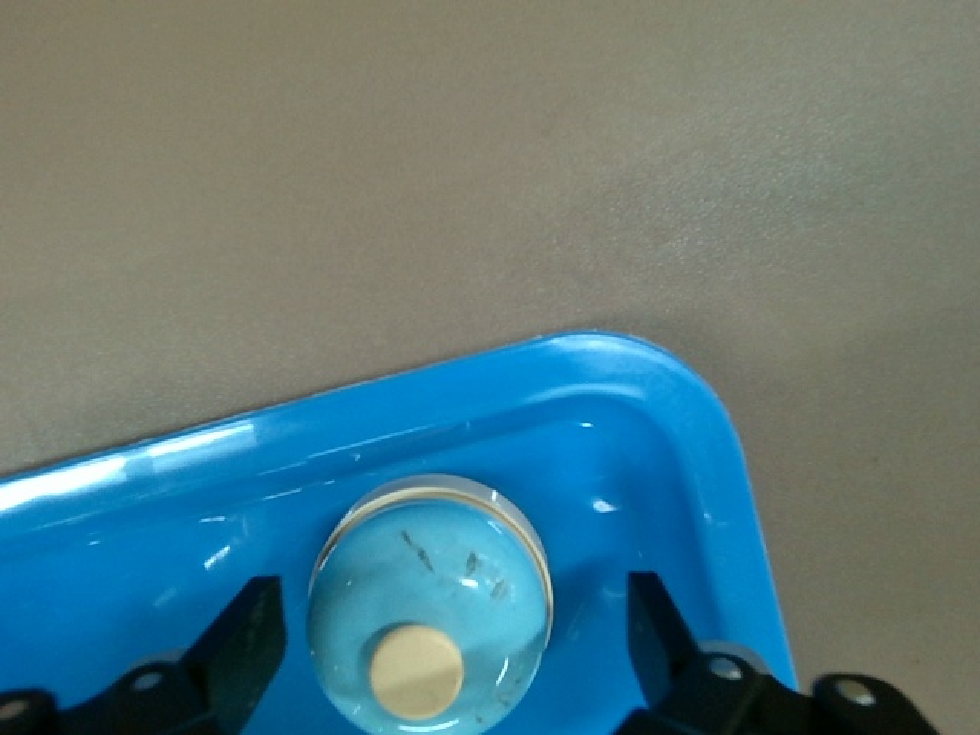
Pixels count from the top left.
**What is the separation between the fingertips and the light blue bell located at column 437, row 604 (cm)? Just the number.**
3.6

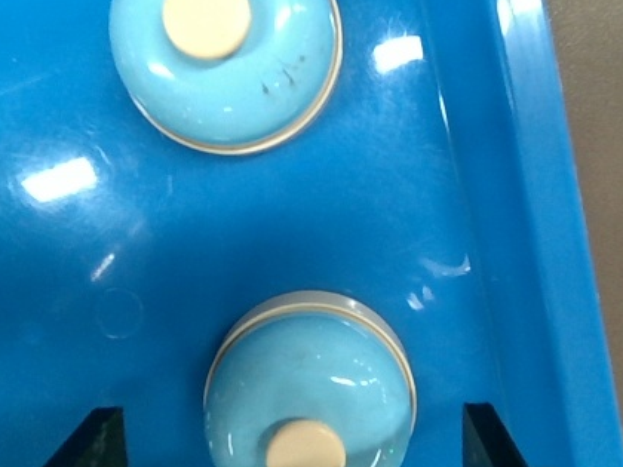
**What is the separation between the fingertips and the bell (cm)? Just the number.**
1.8

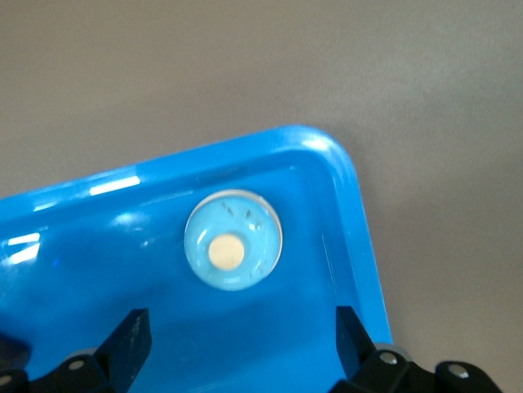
**What is the separation between the fingertips and the bell (cm)? Just the number.**
3.4

